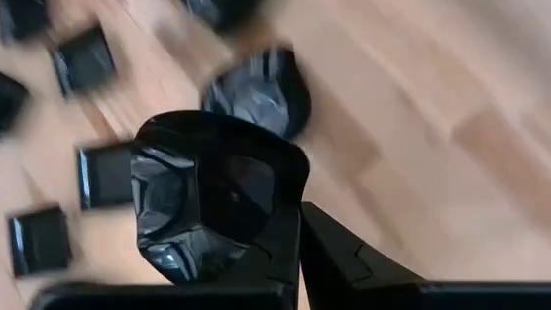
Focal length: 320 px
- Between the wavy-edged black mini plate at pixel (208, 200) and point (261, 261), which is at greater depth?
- The wavy-edged black mini plate at pixel (208, 200) is the more distant one.
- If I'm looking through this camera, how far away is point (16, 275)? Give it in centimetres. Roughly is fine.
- It's 30 cm away.
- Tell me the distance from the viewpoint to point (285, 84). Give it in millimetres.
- Somewhere near 257 mm.
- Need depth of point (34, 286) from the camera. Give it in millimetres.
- I'd estimate 308 mm.
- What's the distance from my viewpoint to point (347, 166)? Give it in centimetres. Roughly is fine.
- Estimated at 26 cm.
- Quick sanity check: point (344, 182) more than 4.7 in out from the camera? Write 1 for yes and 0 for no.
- 1
